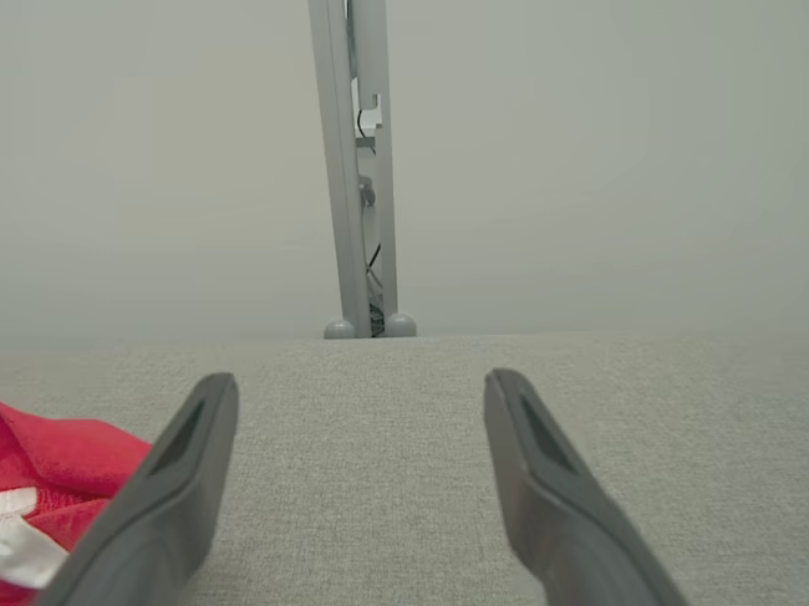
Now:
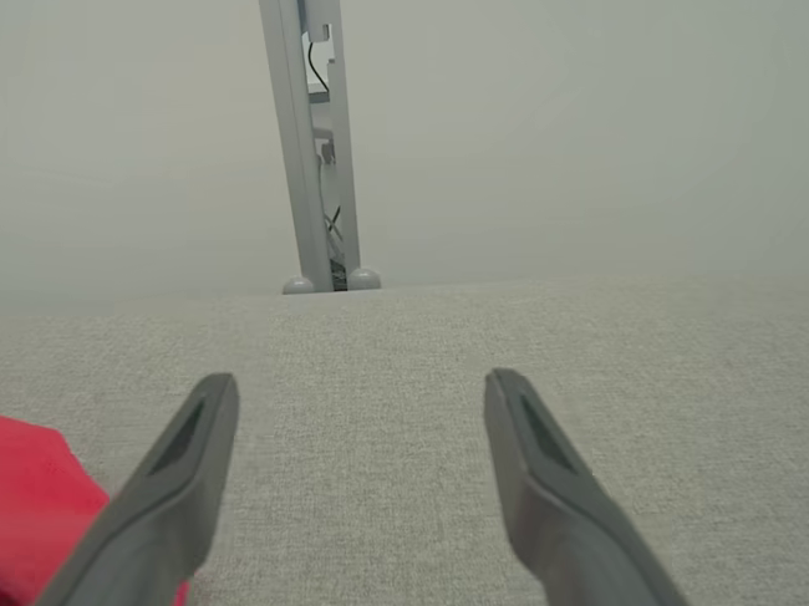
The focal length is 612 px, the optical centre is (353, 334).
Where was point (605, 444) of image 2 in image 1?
[625, 485]
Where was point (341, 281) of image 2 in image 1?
[379, 325]
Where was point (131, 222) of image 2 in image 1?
[187, 263]
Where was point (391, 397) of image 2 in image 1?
[435, 436]
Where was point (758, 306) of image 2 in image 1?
[769, 364]
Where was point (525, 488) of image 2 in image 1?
on the gripper
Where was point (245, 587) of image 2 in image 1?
[317, 593]
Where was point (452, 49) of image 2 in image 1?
[489, 114]
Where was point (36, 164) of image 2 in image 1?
[105, 209]
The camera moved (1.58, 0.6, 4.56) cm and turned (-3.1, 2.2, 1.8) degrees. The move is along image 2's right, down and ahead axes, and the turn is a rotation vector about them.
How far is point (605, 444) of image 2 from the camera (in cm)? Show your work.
Same point in image 1: (625, 485)
Lens distortion: small
Without the rotation = (625, 485) rotated by (3.1, -2.2, -1.8) degrees = (598, 440)
Disparity in x = 598 - 605 = -7 px, too small to triangulate
Estimated depth ≈ 26.1 cm
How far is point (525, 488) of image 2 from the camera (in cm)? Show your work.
Same point in image 1: it moves with the camera, so can't triangulate
Estimated depth ≈ 8.3 cm
